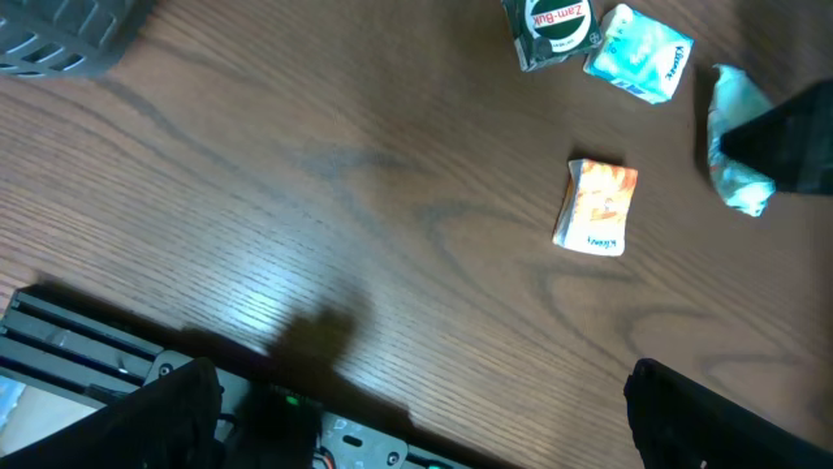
(1) Along the approach direction, how far must the gripper still advance to reach the pale green soft packet at (x=745, y=188)? No need to be exact. Write numbers in words.
Solution: two hundred thirty-eight millimetres
(2) Estimate the distance from the fingertips to the teal packet at (x=641, y=57). No need to be exact. Write numbers in words.
Solution: three hundred forty-nine millimetres
(3) Does the end effector have to travel left to line up with the pale green soft packet at (x=745, y=188)?
Solution: nope
